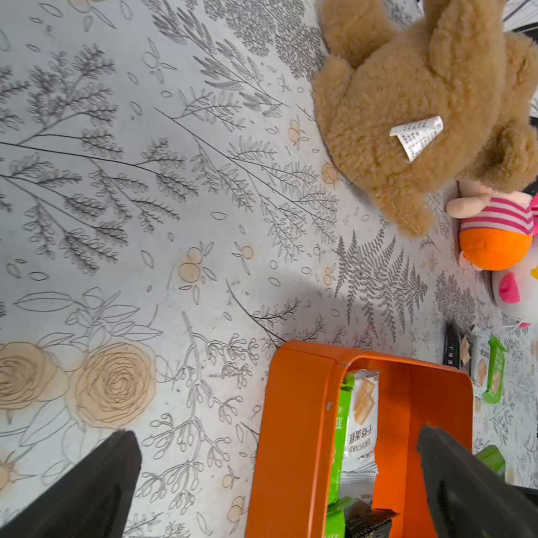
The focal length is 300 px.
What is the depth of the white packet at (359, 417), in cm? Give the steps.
Physical size ≈ 8.1 cm
Endpoints: (359, 473), (360, 370)
Size in the image = sqrt((360 - 359)^2 + (473 - 370)^2) = 103 px
Distance from the camera = focal length * physical size / size in the image = 300 * 8.1 / 103 = 23.6 cm
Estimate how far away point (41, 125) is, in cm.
13.9
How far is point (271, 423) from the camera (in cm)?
19.3
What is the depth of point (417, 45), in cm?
20.2
